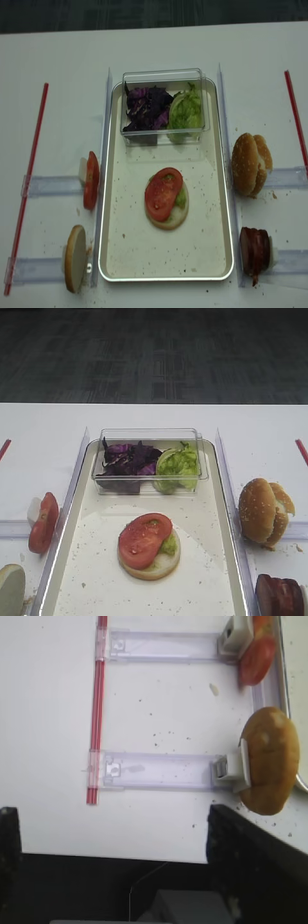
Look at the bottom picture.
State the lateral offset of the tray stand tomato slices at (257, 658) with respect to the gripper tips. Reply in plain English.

Close to 0.135 meters right.

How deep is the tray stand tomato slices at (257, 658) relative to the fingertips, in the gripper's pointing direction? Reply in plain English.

0.199 meters from the fingertips.

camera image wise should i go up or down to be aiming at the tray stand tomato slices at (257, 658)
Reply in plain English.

Looks like up.

